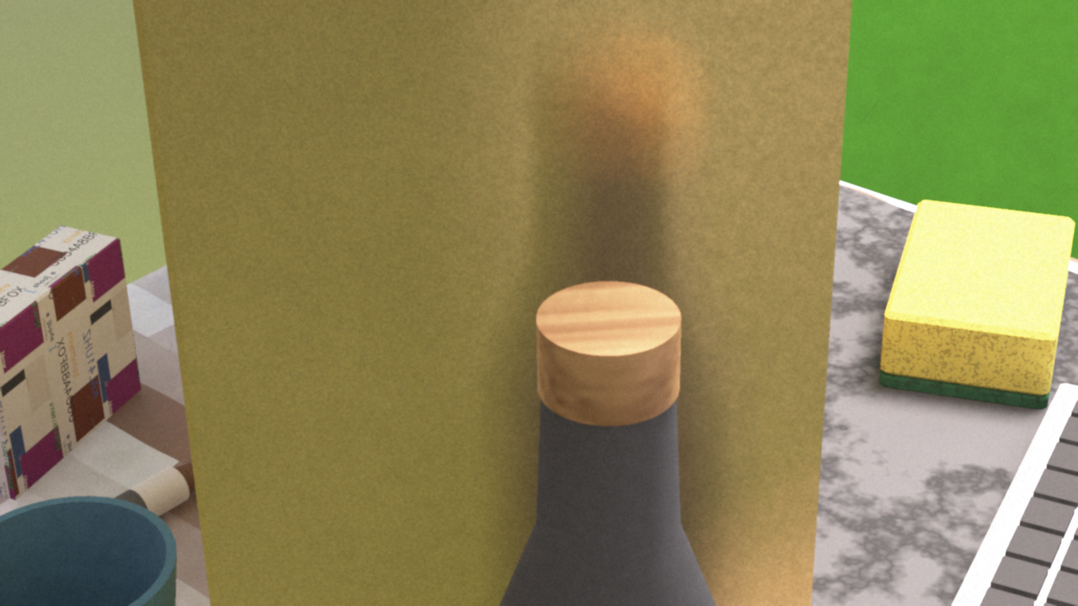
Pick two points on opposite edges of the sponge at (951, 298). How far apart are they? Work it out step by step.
Physical size ≈ 6.7 cm
Opposite edges: (892, 290), (1061, 314)
Size in pixels = √((1061 − 892)² + (314 − 290)²) = 171 px
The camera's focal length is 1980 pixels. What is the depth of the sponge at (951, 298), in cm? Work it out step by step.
Depth = focal length × physical size ÷ size in pixels = 1980 × 6.7 ÷ 171 = 77.6 cm
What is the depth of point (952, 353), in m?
0.786
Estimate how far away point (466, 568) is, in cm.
51.9
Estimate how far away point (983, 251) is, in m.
0.828
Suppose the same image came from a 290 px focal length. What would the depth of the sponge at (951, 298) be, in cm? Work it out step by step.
Depth = focal length × physical size ÷ size in pixels = 290 × 6.7 ÷ 171 = 11.4 cm
